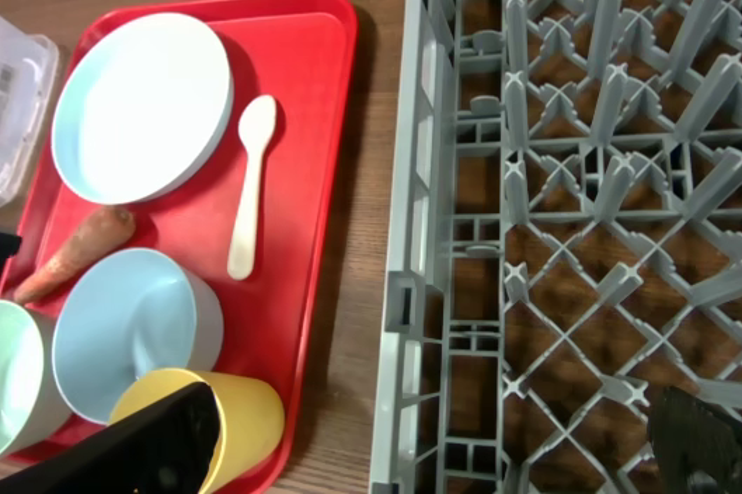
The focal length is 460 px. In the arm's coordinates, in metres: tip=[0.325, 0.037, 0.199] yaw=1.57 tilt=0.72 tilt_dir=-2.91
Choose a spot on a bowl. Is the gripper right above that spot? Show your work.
Bowl: pixel (139, 323)
Spot straight below the gripper: (495, 379)
Error right in the picture ≈ -0.281 m
Error up in the picture ≈ 0.037 m
Picture right, in the arm's axes = (cos(yaw), sin(yaw)) = (cos(1.57), sin(1.57)) = (0.001, 1.000)
Picture up, in the arm's axes = (-sin(yaw), cos(yaw)) = (-1.000, 0.001)
Move = error right × picture right + error up × picture up = -0.281 × (0.001, 1.000) + 0.037 × (-1.000, 0.001) = (-0.037, -0.281) m
New position = tip + move = (0.325, 0.037) + (-0.037, -0.281) = (0.288, -0.244) m
Length of the move = √((-0.037)² + (-0.281)²) = 0.283 m
Lined up (within 0.02 m)? 0.283 ≥ 0.02, so no
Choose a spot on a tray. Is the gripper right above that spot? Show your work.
Tray: pixel (286, 31)
Spot straight below the gripper: (495, 379)
Error right in the picture ≈ -0.177 m
Error up in the picture ≈ 0.292 m
Picture right, in the arm's axes = (cos(yaw), sin(yaw)) = (cos(1.57), sin(1.57)) = (0.001, 1.000)
Picture up, in the arm's axes = (-sin(yaw), cos(yaw)) = (-1.000, 0.001)
Move = error right × picture right + error up × picture up = -0.177 × (0.001, 1.000) + 0.292 × (-1.000, 0.001) = (-0.292, -0.177) m
New position = tip + move = (0.325, 0.037) + (-0.292, -0.177) = (0.033, -0.140) m
Length of the move = √((-0.292)² + (-0.177)²) = 0.341 m
Lined up (within 0.02 m)? 0.341 ≥ 0.02, so no
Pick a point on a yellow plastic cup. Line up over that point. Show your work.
Yellow plastic cup: pixel (248, 403)
Spot straight below the gripper: (495, 379)
Error right in the picture ≈ -0.150 m
Error up in the picture ≈ -0.016 m
Picture right, in the arm's axes = (cos(yaw), sin(yaw)) = (cos(1.57), sin(1.57)) = (0.001, 1.000)
Picture up, in the arm's axes = (-sin(yaw), cos(yaw)) = (-1.000, 0.001)
Move = error right × picture right + error up × picture up = -0.150 × (0.001, 1.000) + (-0.016) × (-1.000, 0.001) = (0.016, -0.150) m
New position = tip + move = (0.325, 0.037) + (0.016, -0.150) = (0.341, -0.113) m
Length of the move = √(0.016² + (-0.150)²) = 0.151 m
Already lined up (within 0.02 m)? 0.151 ≥ 0.02, so no
